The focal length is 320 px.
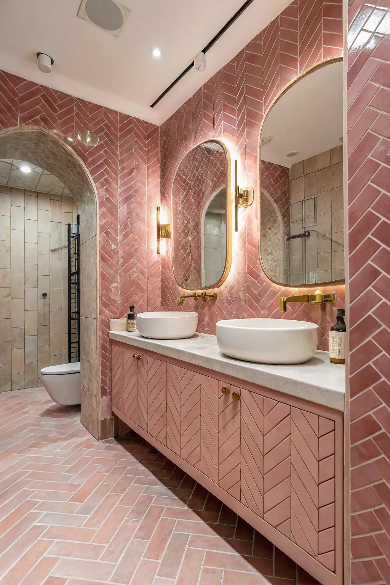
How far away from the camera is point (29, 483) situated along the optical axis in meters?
1.97

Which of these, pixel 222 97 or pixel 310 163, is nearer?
pixel 310 163

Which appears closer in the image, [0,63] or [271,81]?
[271,81]

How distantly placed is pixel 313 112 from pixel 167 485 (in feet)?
7.38

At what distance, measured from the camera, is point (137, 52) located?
216 centimetres

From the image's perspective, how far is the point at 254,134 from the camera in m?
1.94

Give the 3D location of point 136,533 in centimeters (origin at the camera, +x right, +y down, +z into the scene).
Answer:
(-29, 117, 154)

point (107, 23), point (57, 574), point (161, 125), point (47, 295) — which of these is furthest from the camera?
point (47, 295)

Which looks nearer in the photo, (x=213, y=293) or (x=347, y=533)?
(x=347, y=533)

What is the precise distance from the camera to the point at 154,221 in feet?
9.62

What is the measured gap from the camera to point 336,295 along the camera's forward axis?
1451 millimetres

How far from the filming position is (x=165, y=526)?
62.3 inches

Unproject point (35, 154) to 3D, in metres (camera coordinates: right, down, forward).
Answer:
(-1.36, -1.17, 2.70)

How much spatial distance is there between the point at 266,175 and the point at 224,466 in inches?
61.0

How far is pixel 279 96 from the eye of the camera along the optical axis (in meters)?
1.75

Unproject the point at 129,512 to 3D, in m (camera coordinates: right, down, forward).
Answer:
(-0.35, 1.18, 1.70)

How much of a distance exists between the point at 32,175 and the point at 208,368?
11.1ft

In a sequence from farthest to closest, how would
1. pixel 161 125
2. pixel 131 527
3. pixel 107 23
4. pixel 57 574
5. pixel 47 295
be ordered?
pixel 47 295 > pixel 161 125 > pixel 107 23 > pixel 131 527 > pixel 57 574

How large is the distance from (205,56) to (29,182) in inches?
107

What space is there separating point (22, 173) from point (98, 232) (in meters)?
1.78

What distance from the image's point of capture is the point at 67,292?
4344 mm

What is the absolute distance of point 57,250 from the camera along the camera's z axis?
4305mm

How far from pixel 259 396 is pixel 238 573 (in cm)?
76
